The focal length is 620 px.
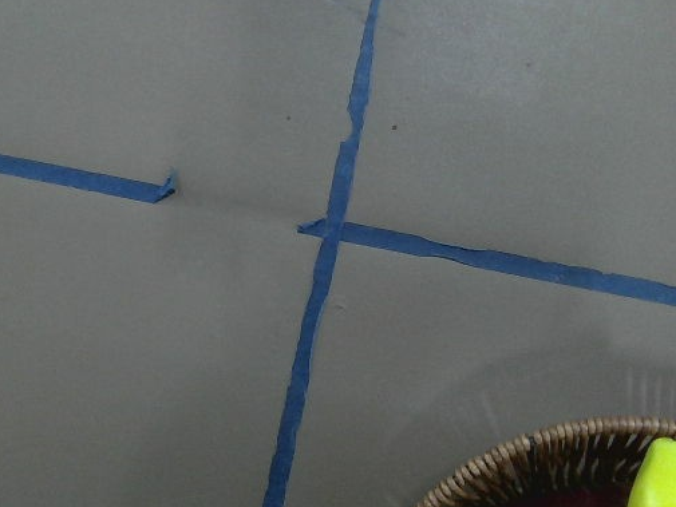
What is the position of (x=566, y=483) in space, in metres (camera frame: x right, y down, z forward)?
(0.101, 0.102, 0.281)

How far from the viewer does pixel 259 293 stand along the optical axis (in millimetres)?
313

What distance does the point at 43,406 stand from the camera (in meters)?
0.315

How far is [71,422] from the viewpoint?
314 mm

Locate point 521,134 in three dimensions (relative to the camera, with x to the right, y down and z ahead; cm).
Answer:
(9.2, -6.0, 31.2)

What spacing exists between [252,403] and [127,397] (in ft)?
0.210

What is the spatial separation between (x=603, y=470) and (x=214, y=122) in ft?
0.808

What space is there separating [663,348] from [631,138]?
103 millimetres

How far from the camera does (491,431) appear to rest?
0.999ft

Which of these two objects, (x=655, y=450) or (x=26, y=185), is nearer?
(x=655, y=450)

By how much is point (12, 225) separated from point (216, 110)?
0.124 m

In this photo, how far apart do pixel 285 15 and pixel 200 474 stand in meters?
0.239

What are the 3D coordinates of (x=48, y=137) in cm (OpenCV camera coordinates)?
(-15.4, -6.2, 32.2)

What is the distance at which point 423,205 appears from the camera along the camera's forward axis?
0.312 metres

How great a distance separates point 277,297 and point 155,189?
0.085m

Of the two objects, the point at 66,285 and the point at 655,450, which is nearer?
the point at 655,450

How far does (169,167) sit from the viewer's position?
31.9 cm

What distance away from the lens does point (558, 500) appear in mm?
268

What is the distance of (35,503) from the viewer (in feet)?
1.023

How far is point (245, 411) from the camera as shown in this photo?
310 mm

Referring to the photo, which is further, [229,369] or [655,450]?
[229,369]
